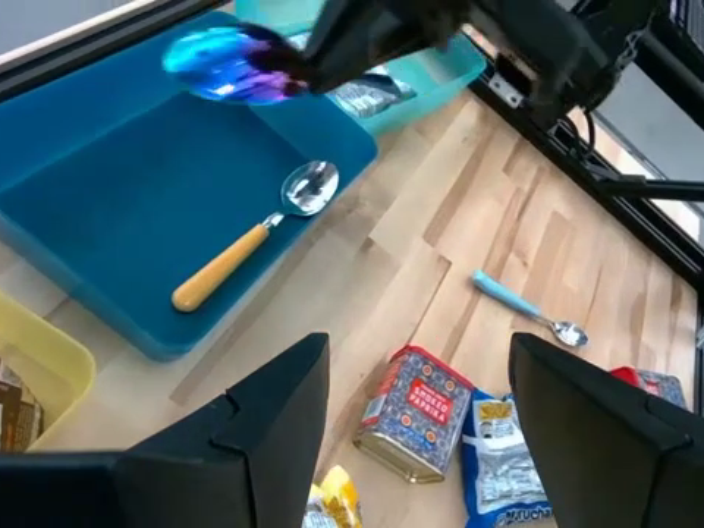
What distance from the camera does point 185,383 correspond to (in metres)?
0.33

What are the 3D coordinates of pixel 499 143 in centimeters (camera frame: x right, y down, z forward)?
(19.7, -16.1, 62.2)

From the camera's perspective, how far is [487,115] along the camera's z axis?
2.100 ft

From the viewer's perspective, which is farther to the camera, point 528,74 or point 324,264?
point 324,264

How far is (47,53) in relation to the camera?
1.266 ft

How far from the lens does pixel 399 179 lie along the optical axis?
51.1cm

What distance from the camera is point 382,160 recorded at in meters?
0.51

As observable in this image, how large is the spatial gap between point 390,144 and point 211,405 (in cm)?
48.7

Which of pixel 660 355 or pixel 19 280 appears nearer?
pixel 19 280

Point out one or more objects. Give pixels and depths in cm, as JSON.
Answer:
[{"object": "wooden handle", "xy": [248, 239], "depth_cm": 38.9}]

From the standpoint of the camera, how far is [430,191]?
1.717 feet

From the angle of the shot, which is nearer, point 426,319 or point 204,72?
point 204,72

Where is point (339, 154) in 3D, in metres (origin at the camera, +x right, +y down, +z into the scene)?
(-0.011, -0.102, 0.446)

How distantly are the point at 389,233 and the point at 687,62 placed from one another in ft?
2.78

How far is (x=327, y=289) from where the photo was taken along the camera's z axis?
41.3cm

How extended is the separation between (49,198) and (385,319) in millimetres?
274

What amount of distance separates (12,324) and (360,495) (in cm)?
24.8

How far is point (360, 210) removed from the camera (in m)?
0.47
